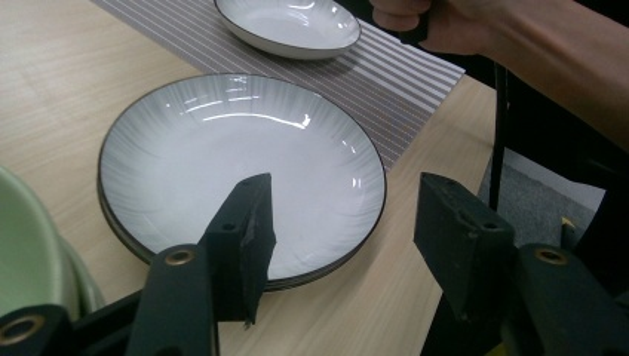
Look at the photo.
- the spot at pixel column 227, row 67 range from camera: 33.4cm
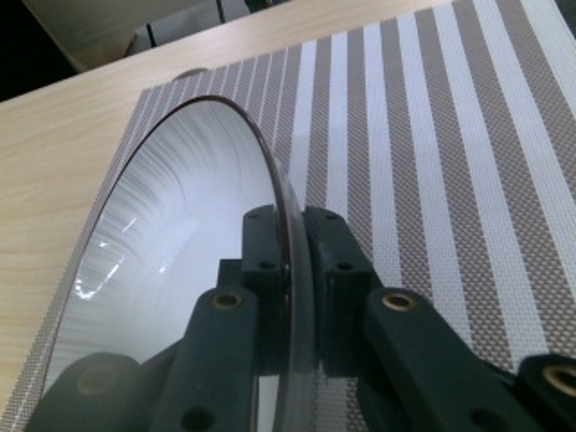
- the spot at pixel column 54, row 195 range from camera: 30.0cm
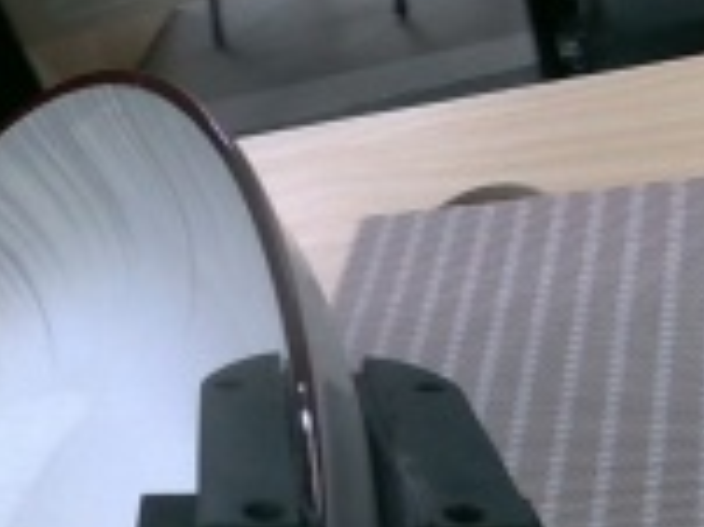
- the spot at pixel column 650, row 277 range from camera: 32.3cm
